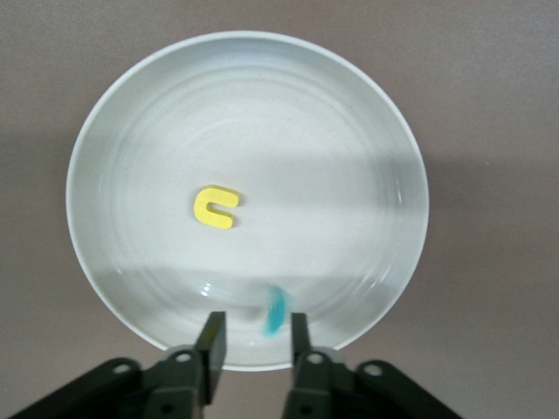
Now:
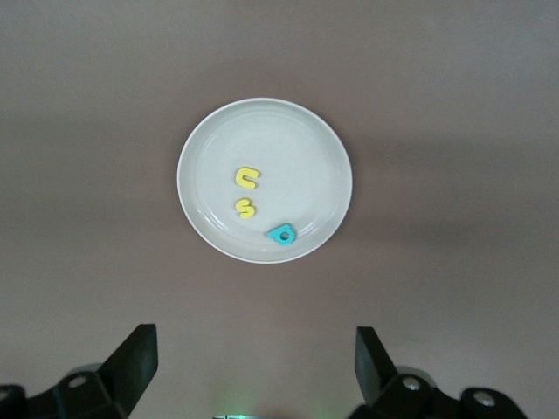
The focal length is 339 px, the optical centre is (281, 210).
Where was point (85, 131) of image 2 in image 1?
out of view
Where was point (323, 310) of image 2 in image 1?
out of view
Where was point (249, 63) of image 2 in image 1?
out of view
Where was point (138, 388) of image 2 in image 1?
on the gripper
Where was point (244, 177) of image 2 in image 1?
[210, 206]
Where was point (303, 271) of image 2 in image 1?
hidden
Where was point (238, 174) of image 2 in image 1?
[197, 199]
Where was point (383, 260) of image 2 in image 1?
[461, 354]
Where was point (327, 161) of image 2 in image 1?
[376, 177]
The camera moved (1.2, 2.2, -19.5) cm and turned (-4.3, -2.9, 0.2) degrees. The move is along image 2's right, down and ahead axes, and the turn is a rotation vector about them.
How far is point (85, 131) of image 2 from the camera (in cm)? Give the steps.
In image 1: out of view, so can't triangulate
Depth by eye ≈ 38.8 cm
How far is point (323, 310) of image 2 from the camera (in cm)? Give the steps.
In image 1: out of view, so can't triangulate
Depth by eye ≈ 47.7 cm
